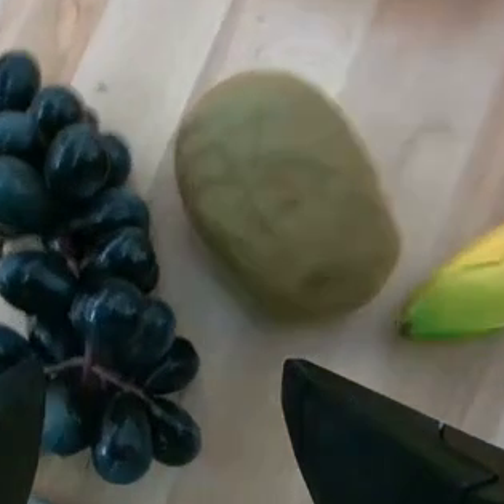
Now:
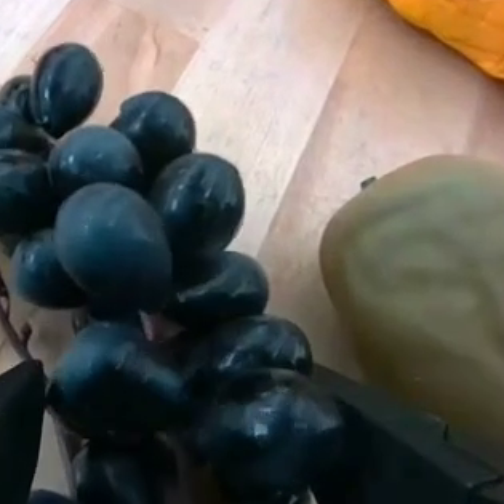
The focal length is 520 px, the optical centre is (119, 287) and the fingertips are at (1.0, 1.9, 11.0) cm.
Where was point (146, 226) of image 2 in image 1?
[25, 183]
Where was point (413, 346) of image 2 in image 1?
[213, 231]
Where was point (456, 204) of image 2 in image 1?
[226, 121]
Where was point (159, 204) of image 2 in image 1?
[47, 163]
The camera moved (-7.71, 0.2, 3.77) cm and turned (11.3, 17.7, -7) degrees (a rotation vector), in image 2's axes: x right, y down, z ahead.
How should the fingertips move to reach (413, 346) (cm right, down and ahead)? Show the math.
Match in image 1: (213, 231)
Lens distortion: small
Without the rotation = (213, 231) rotated by (-11.3, -17.7, 7) degrees = (51, 336)
Disparity in x = 51 − 413 = -362 px
Pixels from centre = 51 − 119 = -68 px
Depth = (focal length × move right − pixels from centre × move ahead) ÷ disparity = (520 × (-7.71) − (-68) × 3.77) ÷ (-362) = (-4009.2 − (-256.36)) ÷ (-362) = -3752.84 ÷ (-362) = 10.4 cm
Right of the camera = (x − centre x) × depth ÷ focal length = (413 − 119) × 10.4 ÷ 520 = 5.9 cm
Down from the camera = (y − centre y) × depth ÷ focal length = (346 − 287) × 10.4 ÷ 520 = 1.2 cm
Offset = (right, down, depth) − fingertips = (5.9, 1.2, 10.4) − (1.0, 1.9, 11.0) = (4.9, -0.7, -0.6) cm
Between the fingers? maybe
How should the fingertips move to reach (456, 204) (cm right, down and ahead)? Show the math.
Match in image 1: (226, 121)
Lens distortion: small
Without the rotation = (226, 121) rotated by (-11.3, -17.7, 7) degrees = (75, 235)
Disparity in x = 75 − 456 = -381 px
Pixels from centre = 75 − 119 = -44 px
Depth = (focal length × move right − pixels from centre × move ahead) ÷ disparity = (520 × (-7.71) − (-44) × 3.77) ÷ (-381) = (-4009.2 − (-165.88)) ÷ (-381) = -3843.32 ÷ (-381) = 10.1 cm
Right of the camera = (x − centre x) × depth ÷ focal length = (456 − 119) × 10.1 ÷ 520 = 6.5 cm
Down from the camera = (y − centre y) × depth ÷ focal length = (204 − 287) × 10.1 ÷ 520 = -1.6 cm
Offset = (right, down, depth) − fingertips = (6.5, -1.6, 10.1) − (1.0, 1.9, 11.0) = (5.5, -3.5, -0.9) cm
Between the fingers? no
